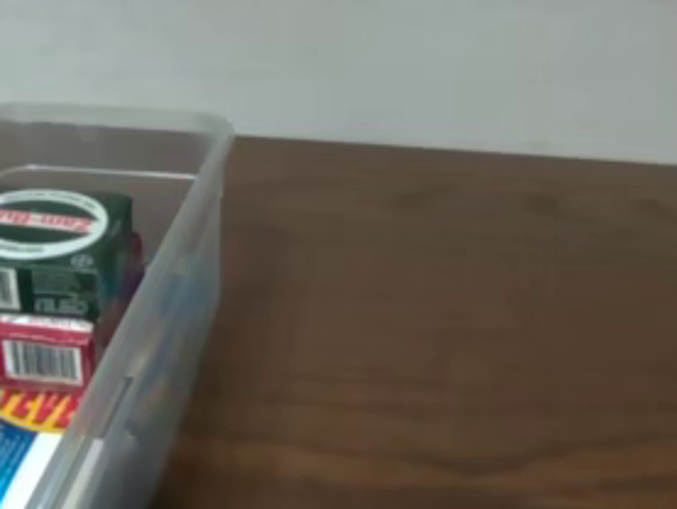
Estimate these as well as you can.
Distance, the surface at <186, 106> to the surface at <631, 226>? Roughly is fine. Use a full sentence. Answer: In the real scene, the surface at <186, 106> and the surface at <631, 226> are separated by 34 cm, point to point.
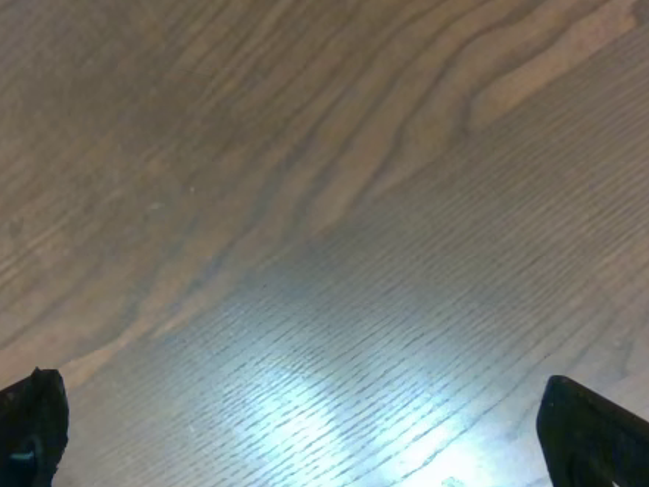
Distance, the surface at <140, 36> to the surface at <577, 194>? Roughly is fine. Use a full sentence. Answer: In the real scene, the surface at <140, 36> and the surface at <577, 194> are separated by 26 cm, point to point.
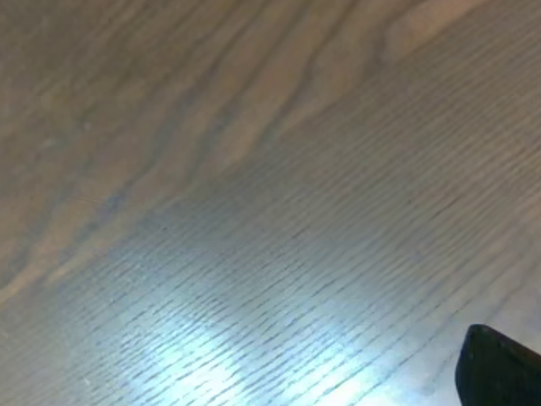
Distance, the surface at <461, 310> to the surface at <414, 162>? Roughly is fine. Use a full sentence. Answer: In the real scene, the surface at <461, 310> and the surface at <414, 162> are separated by 9 cm, point to point.
